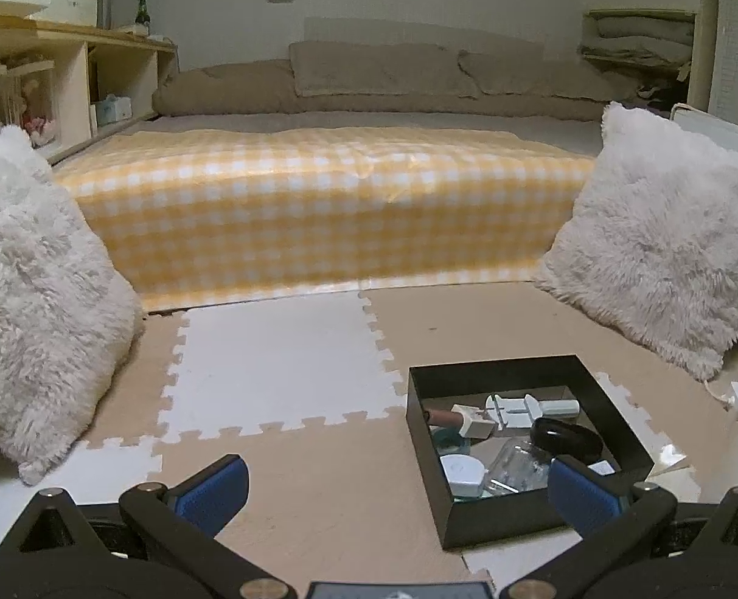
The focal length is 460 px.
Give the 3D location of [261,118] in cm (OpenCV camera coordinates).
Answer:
(-37.7, -63.5, 146.9)

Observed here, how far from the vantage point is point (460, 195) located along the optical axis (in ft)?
2.213

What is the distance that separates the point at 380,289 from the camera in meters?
0.756

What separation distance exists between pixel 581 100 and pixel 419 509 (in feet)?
6.518

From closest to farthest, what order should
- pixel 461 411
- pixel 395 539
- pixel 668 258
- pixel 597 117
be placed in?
1. pixel 395 539
2. pixel 461 411
3. pixel 668 258
4. pixel 597 117

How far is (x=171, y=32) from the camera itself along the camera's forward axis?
1.599 m

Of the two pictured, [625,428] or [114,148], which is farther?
[114,148]

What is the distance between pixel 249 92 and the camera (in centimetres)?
151.5

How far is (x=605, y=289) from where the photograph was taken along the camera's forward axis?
0.640 meters

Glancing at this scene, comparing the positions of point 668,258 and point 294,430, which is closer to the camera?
point 294,430

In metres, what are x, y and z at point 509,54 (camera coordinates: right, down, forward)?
(0.667, -1.242, 1.950)

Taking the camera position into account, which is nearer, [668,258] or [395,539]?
[395,539]

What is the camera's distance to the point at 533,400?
0.472 meters

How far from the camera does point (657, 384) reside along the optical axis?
0.532m

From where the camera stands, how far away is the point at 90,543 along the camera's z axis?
2.50 inches

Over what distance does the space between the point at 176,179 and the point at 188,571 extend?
2.024ft

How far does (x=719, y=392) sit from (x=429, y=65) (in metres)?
1.699

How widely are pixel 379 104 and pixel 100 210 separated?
1271 mm

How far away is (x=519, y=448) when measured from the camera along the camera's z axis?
1.407 feet

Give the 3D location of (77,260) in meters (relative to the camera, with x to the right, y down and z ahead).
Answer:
(-0.364, -0.059, 0.484)

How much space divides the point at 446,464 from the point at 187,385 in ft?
1.097

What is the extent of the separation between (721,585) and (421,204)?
655 millimetres

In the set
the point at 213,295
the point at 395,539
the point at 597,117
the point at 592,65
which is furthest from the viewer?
the point at 592,65
